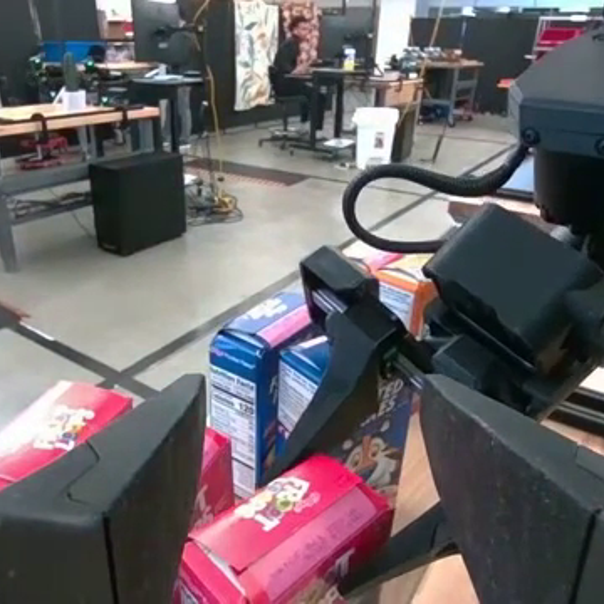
1. From the camera's view, does the blue cereal box @ column 252, row 341 sit to the right or to the left of the orange box @ column 408, row 291?
left
2. Advancing 20 inches: do the gripper fingertips pass the blue cereal box @ column 252, row 341?
yes
